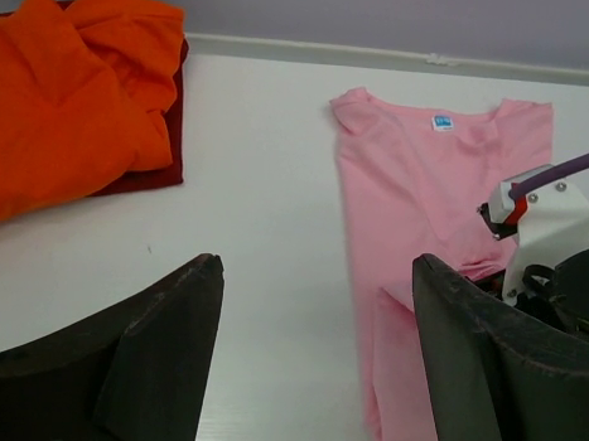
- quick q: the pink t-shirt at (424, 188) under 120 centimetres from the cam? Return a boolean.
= True
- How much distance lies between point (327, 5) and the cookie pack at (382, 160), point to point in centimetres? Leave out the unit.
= Cookie pack not found.
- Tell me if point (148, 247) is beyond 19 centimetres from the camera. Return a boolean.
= True
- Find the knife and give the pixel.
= No knife in view.
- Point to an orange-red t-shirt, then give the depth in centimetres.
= (32, 98), 45.8 centimetres
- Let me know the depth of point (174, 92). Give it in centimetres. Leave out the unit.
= 50.1
